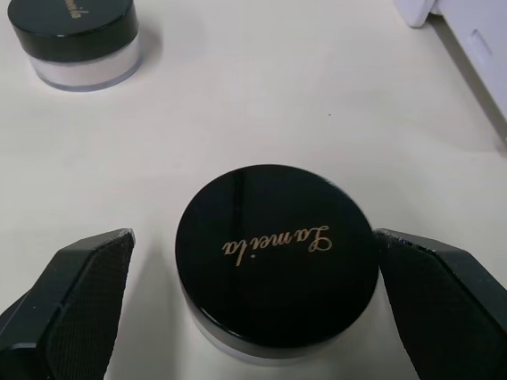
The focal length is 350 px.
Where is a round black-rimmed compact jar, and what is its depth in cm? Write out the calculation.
Position in the image: (278, 253)
Endpoints: (182, 284), (373, 236)
Span in pixels = √((373 − 182)² + (284 − 236)²) = 197 px
Real span ≈ 5.0 cm
Distance = focal length × real span ÷ span in pixels = 350 × 5.0 ÷ 197 = 8.9 cm
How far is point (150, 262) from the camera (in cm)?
11.8
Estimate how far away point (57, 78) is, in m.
0.157
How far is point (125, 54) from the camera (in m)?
0.157
